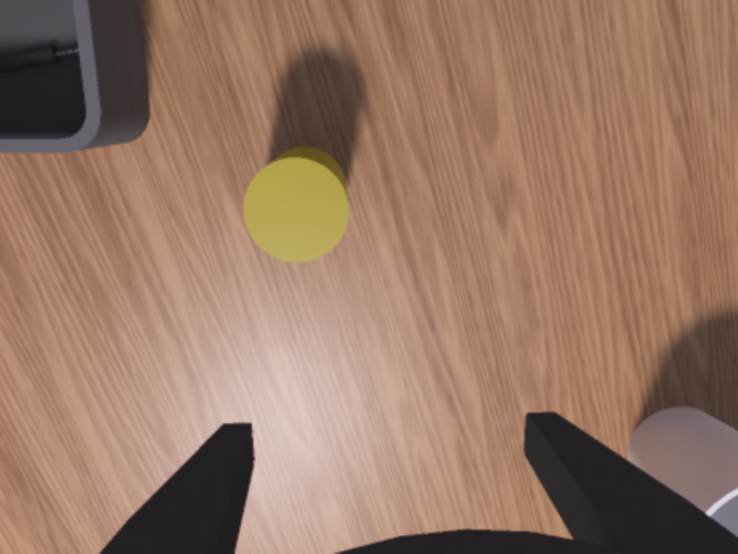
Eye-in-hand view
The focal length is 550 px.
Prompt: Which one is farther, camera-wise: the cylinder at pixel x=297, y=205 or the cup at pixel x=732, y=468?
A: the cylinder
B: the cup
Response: B

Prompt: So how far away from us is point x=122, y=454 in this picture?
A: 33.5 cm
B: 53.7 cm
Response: A

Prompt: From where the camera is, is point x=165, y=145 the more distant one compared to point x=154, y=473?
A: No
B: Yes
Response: A

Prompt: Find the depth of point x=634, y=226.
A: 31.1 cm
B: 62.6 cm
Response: A

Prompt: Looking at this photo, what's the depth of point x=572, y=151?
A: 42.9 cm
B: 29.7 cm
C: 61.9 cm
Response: B

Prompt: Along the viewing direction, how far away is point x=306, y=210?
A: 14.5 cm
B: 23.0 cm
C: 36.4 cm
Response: B

